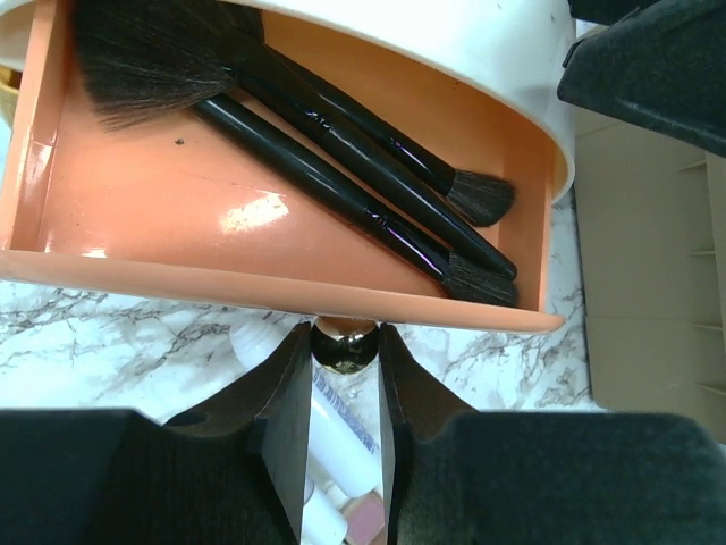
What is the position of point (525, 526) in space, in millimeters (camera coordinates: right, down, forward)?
(11, 16, 29)

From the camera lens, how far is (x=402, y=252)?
0.586 ft

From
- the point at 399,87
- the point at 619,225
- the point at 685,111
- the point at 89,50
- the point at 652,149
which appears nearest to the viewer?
the point at 685,111

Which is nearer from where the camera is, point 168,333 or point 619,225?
point 168,333

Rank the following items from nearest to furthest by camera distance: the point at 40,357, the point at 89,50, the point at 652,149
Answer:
1. the point at 89,50
2. the point at 40,357
3. the point at 652,149

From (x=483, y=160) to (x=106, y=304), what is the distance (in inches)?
10.03

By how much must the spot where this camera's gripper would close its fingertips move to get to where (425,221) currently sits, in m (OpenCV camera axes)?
(0.031, -0.041, 0.031)

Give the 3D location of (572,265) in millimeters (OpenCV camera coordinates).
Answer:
(235, -15, 507)

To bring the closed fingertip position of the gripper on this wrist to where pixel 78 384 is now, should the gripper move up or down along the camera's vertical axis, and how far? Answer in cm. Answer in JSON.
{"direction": "down", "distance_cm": 5.0}

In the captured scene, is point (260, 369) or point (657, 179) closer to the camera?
point (260, 369)

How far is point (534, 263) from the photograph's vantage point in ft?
0.638

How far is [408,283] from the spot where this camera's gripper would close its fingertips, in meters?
0.048

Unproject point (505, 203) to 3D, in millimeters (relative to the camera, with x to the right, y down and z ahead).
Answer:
(63, -34, 201)

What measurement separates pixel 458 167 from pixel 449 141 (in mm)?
12

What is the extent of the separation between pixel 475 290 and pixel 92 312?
24.8cm

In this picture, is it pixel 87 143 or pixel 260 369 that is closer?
pixel 260 369

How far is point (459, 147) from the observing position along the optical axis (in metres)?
0.198

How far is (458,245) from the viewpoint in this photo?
18.6 cm

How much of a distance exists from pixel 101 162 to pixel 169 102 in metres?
0.029

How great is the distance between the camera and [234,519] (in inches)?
2.47

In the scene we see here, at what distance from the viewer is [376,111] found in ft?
0.588

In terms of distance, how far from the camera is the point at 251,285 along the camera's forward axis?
0.108 meters

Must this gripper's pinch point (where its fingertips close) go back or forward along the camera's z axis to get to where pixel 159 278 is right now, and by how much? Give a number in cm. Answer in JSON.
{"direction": "back", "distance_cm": 4.7}

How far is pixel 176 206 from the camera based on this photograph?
0.149 metres

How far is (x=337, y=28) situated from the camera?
4.05 inches

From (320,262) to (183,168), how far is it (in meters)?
0.058

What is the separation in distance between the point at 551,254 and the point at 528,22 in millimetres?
398
